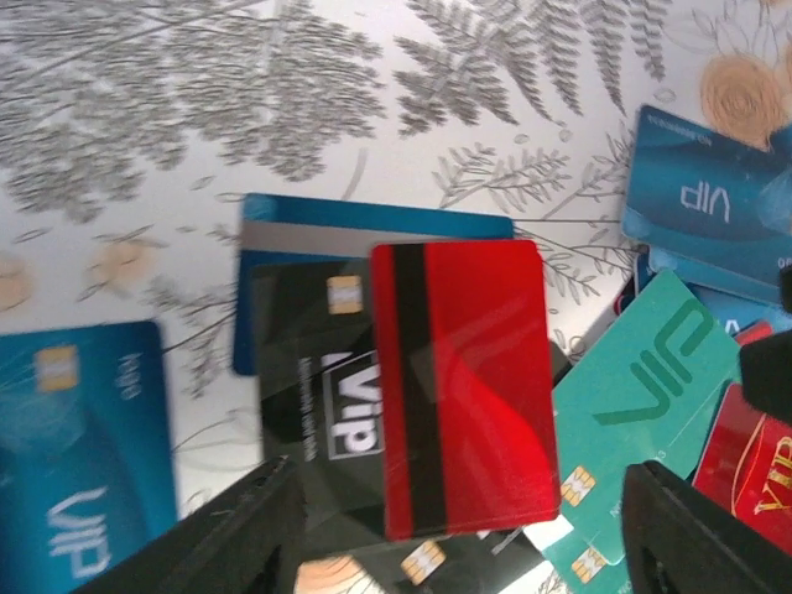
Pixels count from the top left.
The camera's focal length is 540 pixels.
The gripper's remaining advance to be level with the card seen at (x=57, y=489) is 3.0 cm.
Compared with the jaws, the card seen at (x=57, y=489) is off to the left.
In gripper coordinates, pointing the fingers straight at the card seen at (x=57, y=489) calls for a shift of 10.6 cm left and 3.2 cm down.
